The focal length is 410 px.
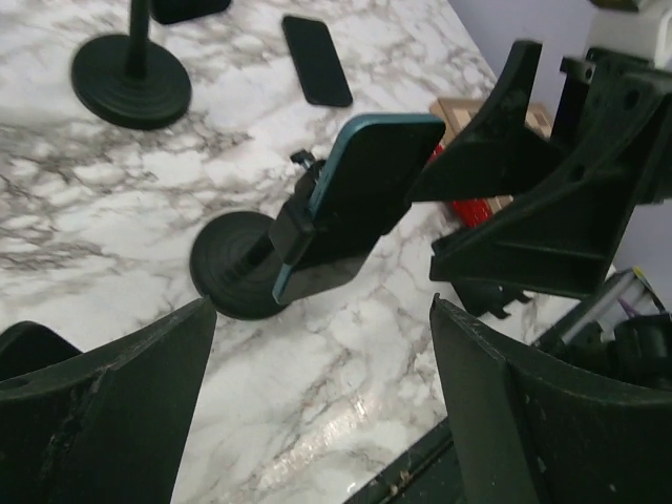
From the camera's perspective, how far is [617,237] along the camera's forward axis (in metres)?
0.181

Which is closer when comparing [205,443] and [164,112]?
[205,443]

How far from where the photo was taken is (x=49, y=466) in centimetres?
6.7

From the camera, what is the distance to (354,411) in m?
0.406

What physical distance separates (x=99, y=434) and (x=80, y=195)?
13.66 inches

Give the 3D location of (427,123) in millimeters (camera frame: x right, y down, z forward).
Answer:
(45, -68, 209)

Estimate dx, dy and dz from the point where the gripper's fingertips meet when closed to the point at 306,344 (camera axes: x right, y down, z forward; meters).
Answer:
(-0.026, 0.068, 0.260)

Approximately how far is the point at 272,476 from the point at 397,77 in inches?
22.56

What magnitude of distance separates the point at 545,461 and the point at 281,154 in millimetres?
452

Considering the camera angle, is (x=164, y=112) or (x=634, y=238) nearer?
(x=164, y=112)

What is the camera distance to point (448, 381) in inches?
4.98

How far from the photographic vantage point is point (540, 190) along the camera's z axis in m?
0.187

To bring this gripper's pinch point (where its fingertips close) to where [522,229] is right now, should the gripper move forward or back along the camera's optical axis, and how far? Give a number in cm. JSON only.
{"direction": "forward", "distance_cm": 4.4}

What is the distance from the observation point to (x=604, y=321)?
0.655 m

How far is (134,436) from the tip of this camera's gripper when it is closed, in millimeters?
72

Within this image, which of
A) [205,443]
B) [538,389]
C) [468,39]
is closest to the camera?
[538,389]

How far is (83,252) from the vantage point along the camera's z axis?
0.346 meters

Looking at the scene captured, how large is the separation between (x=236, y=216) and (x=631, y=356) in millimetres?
475

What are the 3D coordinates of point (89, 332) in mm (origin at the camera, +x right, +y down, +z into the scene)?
(-200, 60, 327)

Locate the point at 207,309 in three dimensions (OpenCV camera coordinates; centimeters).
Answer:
(-4.7, 1.9, 14.6)

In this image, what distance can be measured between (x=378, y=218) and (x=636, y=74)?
0.481 ft

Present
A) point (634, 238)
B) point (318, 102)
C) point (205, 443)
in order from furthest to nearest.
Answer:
1. point (634, 238)
2. point (318, 102)
3. point (205, 443)

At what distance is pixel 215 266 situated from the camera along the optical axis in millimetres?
379

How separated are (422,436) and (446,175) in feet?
0.943

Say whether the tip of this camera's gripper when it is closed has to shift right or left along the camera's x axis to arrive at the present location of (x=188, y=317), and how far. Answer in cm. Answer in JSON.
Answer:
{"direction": "left", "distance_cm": 4.0}

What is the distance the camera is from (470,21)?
83.6cm

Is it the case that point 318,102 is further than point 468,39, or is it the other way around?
point 468,39
